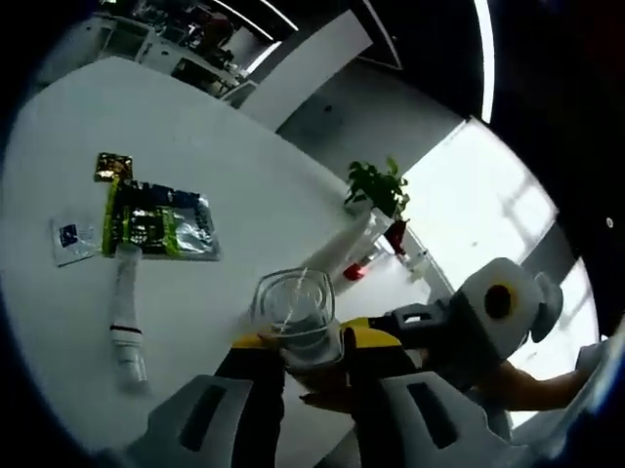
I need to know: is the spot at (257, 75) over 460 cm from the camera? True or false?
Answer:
False
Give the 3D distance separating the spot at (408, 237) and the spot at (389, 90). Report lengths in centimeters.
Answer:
About 226.5 cm
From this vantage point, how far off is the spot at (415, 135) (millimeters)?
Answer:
About 2284 mm
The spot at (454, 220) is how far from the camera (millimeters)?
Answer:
About 2003 mm
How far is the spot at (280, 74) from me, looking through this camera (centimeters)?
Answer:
About 206.0 cm
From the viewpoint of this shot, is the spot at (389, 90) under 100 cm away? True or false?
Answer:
False
